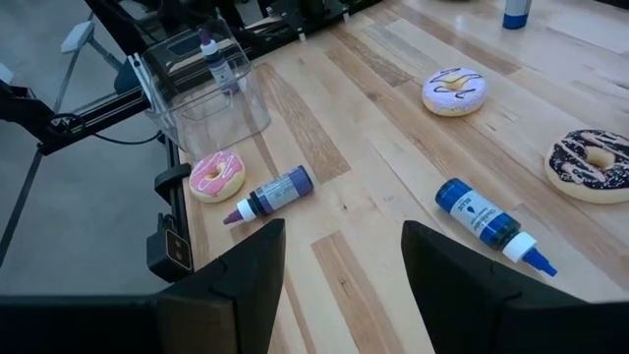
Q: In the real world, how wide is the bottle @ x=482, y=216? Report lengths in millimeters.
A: 33 mm
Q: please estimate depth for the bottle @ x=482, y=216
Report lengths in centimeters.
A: 30.1 cm
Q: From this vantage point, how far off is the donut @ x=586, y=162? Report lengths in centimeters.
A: 31.2 cm
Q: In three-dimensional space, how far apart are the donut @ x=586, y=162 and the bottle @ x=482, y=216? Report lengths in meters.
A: 0.122 m
